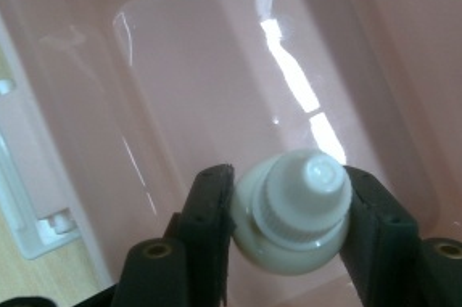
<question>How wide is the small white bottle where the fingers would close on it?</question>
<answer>Approx. 28 mm</answer>
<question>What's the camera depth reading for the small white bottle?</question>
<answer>Approx. 75 mm</answer>
